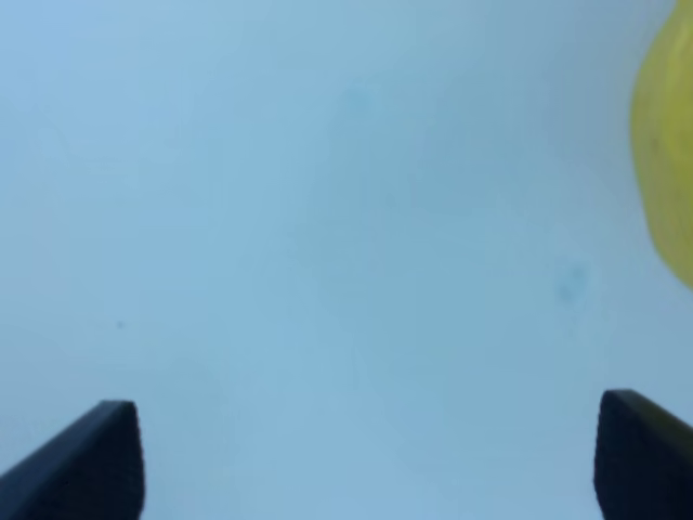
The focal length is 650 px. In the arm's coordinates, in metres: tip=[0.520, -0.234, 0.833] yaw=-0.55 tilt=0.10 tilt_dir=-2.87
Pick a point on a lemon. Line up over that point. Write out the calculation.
Lemon: pixel (667, 163)
Spot straight below the gripper: (380, 206)
Error right in the image ~ 0.088 m
Error up in the image ~ 0.017 m
Image right, in the arm's axes = (cos(yaw), sin(yaw)) = (cos(-0.55), sin(-0.55)) = (0.853, -0.523)
Image up, in the arm's axes = (-sin(yaw), cos(yaw)) = (0.523, 0.853)
Move = error right * image right + error up * image up = 0.088 * (0.853, -0.523) + 0.017 * (0.523, 0.853) = (0.084, -0.032) m
Goal = tip + move = (0.520, -0.234) + (0.084, -0.032) = (0.604, -0.266) m
Length of the move = sqrt(0.084**2 + (-0.032)**2) = 0.090 m
Lined up already (within 0.02 m)? 0.090 >= 0.02, so no
